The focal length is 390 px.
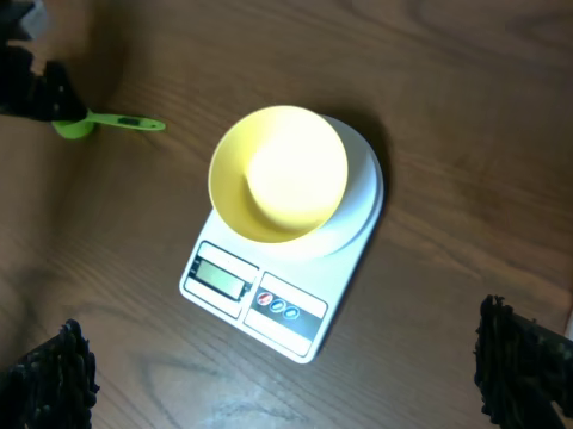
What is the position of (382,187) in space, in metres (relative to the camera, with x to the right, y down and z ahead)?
(0.088, -0.025, 0.361)

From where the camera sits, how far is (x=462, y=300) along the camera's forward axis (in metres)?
0.34

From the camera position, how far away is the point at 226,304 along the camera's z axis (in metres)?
0.38

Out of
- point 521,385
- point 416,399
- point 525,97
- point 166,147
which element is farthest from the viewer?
point 166,147

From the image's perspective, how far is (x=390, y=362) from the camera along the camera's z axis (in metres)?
0.35

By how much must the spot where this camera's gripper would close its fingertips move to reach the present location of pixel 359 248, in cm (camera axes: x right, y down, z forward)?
(6.9, -0.4, 25.5)

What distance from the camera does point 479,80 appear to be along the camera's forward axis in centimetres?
37.8

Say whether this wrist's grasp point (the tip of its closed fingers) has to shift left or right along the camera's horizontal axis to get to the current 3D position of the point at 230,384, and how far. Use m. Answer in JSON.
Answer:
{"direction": "left", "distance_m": 0.051}

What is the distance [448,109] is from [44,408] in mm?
392

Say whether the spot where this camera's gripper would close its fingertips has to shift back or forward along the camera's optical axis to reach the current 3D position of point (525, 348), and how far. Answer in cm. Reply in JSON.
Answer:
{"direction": "back", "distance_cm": 1.8}

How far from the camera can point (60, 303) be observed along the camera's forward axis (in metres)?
0.44

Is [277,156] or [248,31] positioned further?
[248,31]

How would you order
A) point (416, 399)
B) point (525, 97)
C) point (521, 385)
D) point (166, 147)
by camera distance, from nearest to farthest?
point (521, 385)
point (416, 399)
point (525, 97)
point (166, 147)

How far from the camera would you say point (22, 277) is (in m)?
0.46

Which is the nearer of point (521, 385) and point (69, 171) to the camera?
point (521, 385)

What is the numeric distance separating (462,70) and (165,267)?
0.37 metres

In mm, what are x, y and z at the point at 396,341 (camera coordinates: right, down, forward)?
(98, 113, 349)

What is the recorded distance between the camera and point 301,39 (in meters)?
0.43

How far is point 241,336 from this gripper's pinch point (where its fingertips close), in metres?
0.30

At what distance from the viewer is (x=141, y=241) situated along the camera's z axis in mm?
432

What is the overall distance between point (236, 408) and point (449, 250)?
24.8cm

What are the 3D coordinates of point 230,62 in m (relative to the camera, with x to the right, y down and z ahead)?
(-0.065, -0.179, 0.451)

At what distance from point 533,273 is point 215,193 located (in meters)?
0.28

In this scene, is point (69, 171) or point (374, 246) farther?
point (69, 171)

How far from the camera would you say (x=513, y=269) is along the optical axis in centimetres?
33.9

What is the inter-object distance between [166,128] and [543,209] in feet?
1.30

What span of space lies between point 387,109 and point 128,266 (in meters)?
0.33
